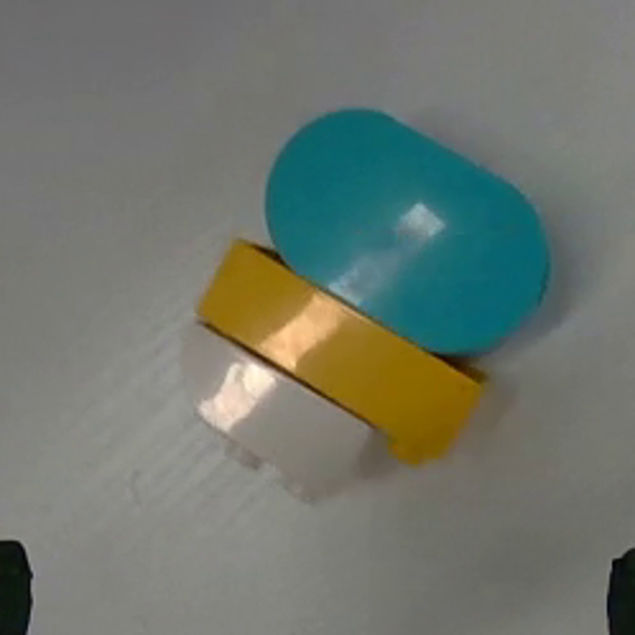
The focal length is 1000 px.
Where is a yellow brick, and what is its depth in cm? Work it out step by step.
Location: (345, 358)
Endpoints: (211, 283), (462, 430)
Size in pixels = sqrt((462 - 211)^2 + (430 - 283)^2) = 291 px
Actual size: about 6.3 cm
Depth = focal length * actual size / size in pixels = 1000 * 6.3 / 291 = 21.6 cm
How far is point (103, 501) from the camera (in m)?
0.264
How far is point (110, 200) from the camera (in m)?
0.253
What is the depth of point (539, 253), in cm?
20.3
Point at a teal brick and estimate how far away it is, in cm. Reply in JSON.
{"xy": [409, 230], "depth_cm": 20.7}
